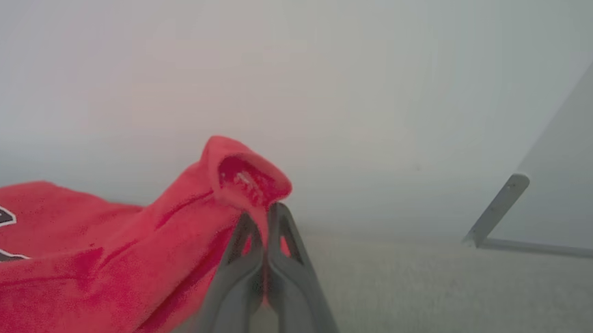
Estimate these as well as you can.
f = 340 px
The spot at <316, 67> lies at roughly 32 centimetres from the camera.
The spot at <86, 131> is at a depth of 38 centimetres.
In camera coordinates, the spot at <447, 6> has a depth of 28 centimetres.
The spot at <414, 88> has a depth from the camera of 33 centimetres.
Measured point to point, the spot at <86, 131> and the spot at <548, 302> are 45 centimetres apart.
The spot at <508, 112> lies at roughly 34 centimetres from the camera.
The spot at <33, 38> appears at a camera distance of 30 centimetres.
